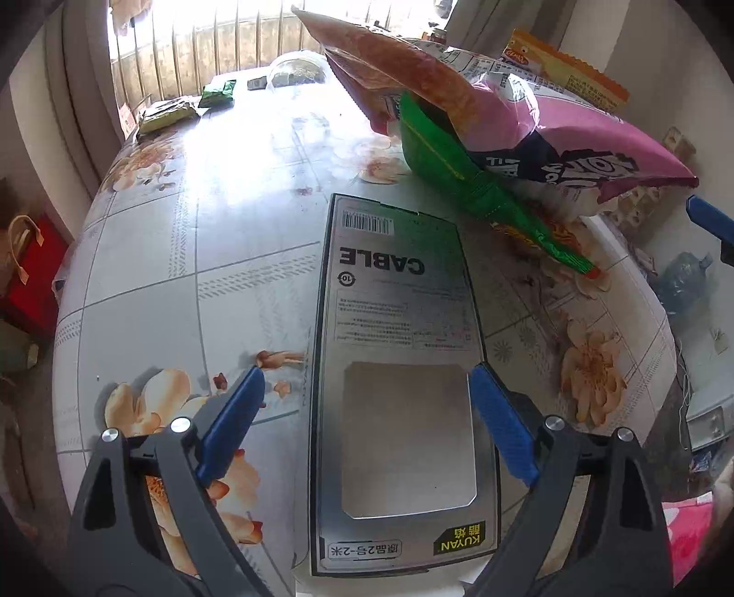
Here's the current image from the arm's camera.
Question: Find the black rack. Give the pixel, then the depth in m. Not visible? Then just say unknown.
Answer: unknown

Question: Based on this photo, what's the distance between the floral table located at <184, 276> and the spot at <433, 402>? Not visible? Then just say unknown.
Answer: about 0.155 meters

